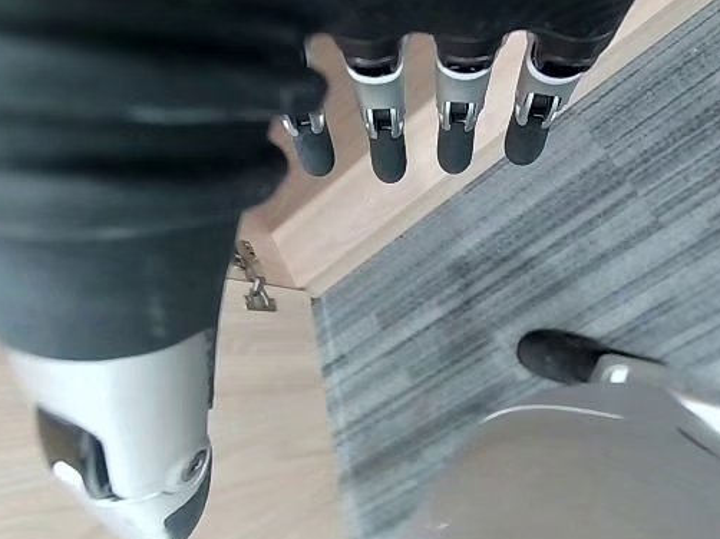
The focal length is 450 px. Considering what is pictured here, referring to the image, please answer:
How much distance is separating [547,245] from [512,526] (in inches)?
19.66

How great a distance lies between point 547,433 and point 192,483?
0.172 m

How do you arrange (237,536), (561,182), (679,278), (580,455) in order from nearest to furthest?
(580,455), (237,536), (679,278), (561,182)

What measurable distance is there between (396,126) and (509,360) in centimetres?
51.7

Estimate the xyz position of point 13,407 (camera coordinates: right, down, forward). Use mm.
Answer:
(-244, 98, 323)

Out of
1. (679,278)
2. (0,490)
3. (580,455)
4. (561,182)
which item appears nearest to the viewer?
(580,455)

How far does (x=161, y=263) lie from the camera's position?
0.181 feet

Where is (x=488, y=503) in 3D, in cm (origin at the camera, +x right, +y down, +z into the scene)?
(5.0, 9.1, 17.2)

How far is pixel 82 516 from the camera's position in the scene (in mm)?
338

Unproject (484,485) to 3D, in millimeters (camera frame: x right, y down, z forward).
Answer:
(51, 88, 182)

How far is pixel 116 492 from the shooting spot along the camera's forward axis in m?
0.072

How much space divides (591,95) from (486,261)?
10.24 inches

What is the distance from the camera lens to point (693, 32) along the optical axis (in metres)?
0.551

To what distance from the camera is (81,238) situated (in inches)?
1.93

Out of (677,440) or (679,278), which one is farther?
(679,278)

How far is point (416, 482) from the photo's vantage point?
2.111ft

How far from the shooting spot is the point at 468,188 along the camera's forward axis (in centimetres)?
66.0

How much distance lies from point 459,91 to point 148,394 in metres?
0.128

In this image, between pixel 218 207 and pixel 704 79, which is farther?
pixel 704 79

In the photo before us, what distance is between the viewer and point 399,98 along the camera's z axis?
14.6 cm

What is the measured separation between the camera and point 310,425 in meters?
0.620

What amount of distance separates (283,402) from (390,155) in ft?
1.572

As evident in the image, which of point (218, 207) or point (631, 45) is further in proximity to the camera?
point (631, 45)
